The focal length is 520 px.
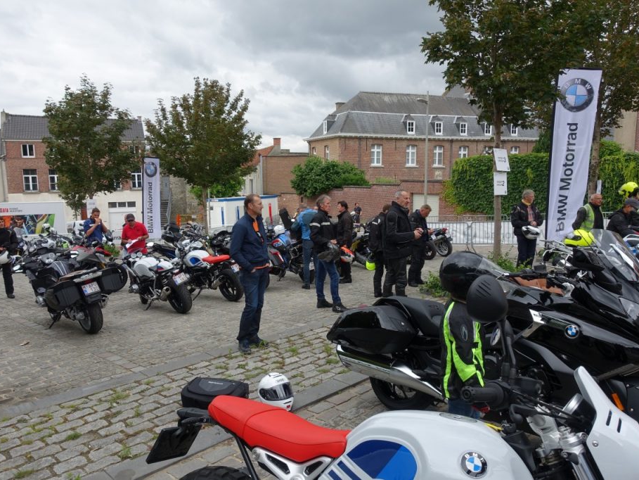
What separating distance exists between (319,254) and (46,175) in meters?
42.9

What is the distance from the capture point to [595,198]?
372 inches

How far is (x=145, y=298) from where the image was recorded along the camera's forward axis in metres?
9.20

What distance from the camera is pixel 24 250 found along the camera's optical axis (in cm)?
1281

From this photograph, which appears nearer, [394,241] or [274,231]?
[394,241]

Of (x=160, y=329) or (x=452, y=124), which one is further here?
(x=452, y=124)

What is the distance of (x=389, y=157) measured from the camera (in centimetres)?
4958

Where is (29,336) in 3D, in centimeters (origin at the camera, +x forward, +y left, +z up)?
(745, 418, -138)

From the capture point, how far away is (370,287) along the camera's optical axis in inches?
416

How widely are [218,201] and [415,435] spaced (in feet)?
93.7

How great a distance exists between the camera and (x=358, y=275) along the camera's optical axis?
12.2 meters

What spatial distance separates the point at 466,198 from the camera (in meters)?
33.8

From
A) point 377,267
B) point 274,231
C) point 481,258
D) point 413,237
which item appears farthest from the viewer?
point 274,231

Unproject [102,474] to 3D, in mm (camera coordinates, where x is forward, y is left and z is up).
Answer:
(3548, 1482, -1605)

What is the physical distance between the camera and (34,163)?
43.7 meters

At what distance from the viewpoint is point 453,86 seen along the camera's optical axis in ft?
29.9

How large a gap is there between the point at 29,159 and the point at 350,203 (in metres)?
28.0

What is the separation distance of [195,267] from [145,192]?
952 cm

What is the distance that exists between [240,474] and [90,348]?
5259 millimetres

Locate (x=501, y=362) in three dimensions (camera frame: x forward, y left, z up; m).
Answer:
(3.31, -1.16, -0.78)

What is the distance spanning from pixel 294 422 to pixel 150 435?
2522 millimetres

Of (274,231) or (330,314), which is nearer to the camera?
(330,314)

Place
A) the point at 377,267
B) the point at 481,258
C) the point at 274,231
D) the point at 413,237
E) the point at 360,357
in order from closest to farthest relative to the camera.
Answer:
1. the point at 481,258
2. the point at 360,357
3. the point at 413,237
4. the point at 377,267
5. the point at 274,231
